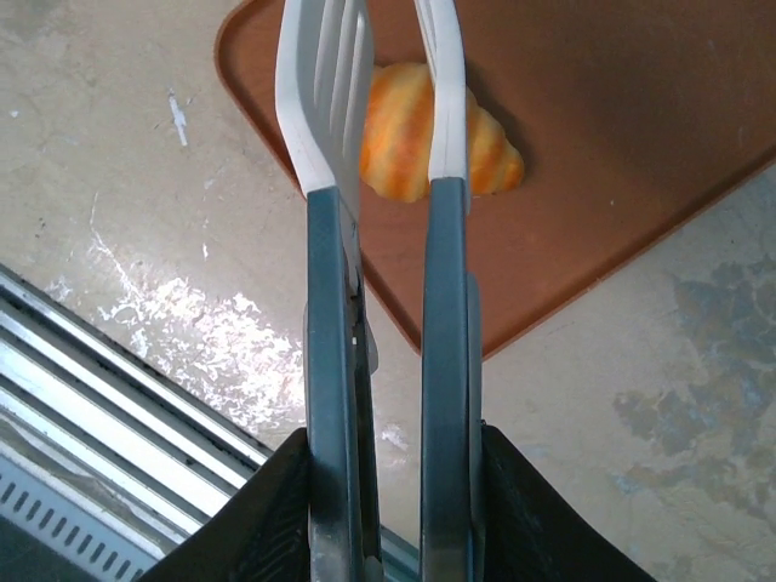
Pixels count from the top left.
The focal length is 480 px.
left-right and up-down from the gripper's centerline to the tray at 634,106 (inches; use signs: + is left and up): [-5.9, 1.5]
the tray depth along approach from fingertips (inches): 9.7
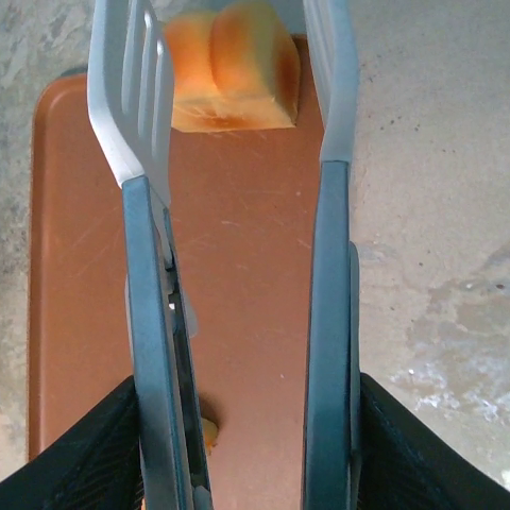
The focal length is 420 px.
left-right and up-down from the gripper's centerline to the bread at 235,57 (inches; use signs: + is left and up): [0.3, 2.5]
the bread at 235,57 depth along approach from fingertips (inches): 6.4
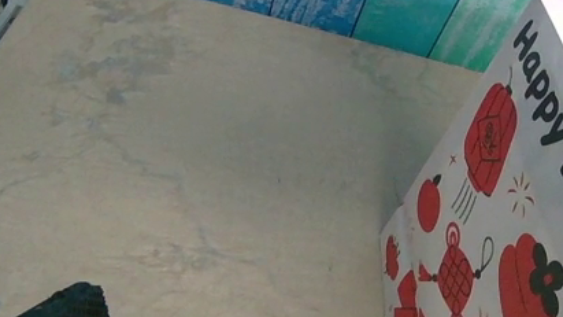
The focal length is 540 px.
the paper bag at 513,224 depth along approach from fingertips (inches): 5.4
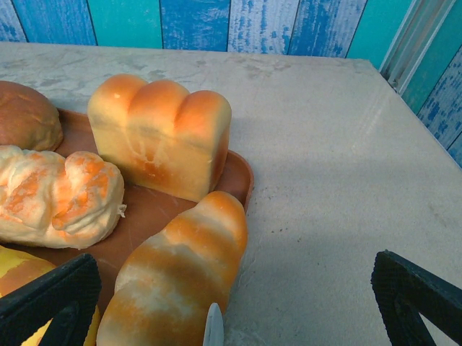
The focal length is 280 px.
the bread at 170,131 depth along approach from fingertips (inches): 3.9
